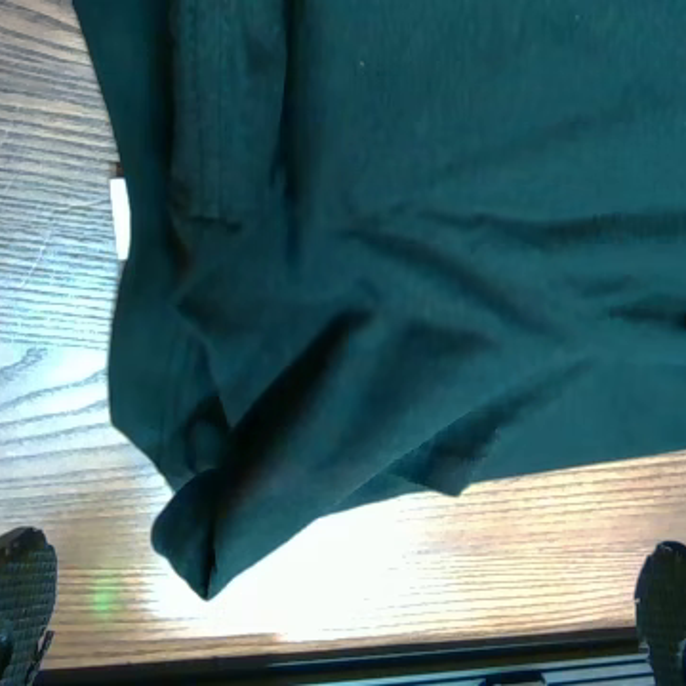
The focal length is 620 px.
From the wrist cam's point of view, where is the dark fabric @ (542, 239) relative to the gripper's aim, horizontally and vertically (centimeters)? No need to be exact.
right 7, up 1
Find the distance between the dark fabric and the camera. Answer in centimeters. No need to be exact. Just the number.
22
